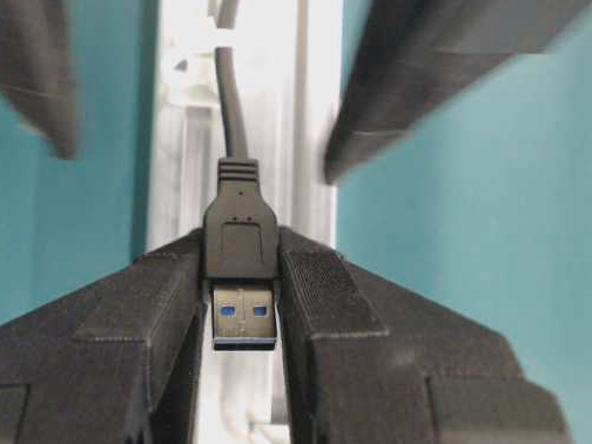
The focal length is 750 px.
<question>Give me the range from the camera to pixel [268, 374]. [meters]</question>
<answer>About 0.24 meters.</answer>
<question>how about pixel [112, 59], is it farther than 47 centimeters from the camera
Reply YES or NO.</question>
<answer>NO.</answer>
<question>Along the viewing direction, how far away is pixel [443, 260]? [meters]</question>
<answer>About 0.26 meters.</answer>
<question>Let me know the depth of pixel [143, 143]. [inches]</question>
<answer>About 10 inches.</answer>
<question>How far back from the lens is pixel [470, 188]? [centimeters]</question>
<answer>About 27 centimeters.</answer>
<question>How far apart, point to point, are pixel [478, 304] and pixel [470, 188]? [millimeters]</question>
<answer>About 41 millimeters.</answer>
